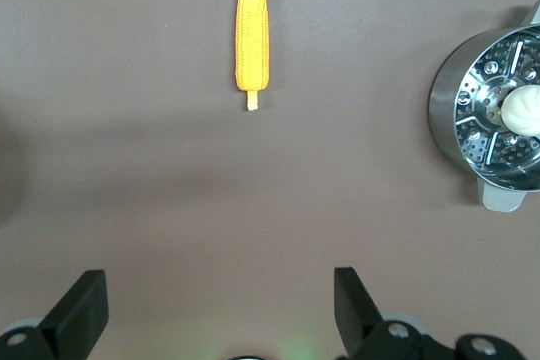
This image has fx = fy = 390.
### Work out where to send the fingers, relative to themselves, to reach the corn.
right by 22 mm, up by 168 mm, forward by 404 mm

